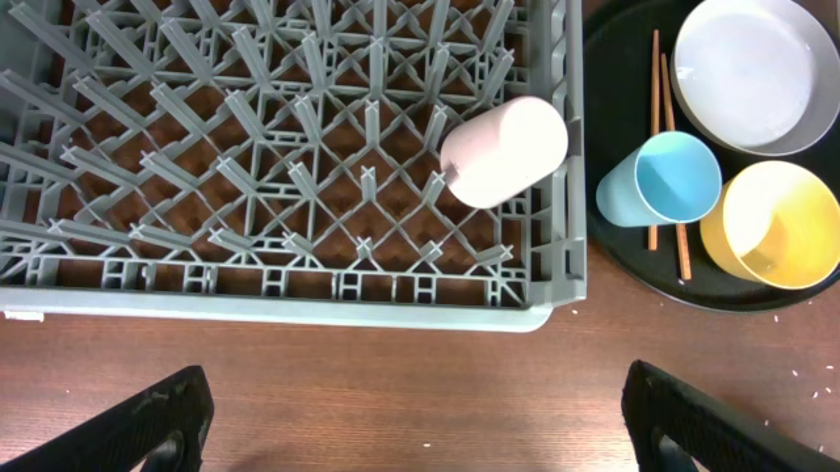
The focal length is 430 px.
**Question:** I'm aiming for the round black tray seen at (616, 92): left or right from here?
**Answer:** right

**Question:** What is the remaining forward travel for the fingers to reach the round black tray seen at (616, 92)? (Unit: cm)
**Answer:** 39.4 cm

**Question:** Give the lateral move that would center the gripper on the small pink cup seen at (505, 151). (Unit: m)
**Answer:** right by 0.058 m

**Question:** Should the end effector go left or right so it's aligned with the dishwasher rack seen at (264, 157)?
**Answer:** left

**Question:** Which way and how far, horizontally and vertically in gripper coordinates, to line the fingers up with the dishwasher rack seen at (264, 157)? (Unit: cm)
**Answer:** left by 14.4 cm, down by 3.5 cm

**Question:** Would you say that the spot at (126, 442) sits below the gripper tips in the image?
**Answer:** yes

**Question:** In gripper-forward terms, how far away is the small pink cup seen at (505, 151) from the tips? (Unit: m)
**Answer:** 0.218 m

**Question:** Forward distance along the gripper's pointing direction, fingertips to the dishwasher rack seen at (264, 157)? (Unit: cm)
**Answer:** 31.0 cm

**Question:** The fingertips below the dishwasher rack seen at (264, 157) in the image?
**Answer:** yes

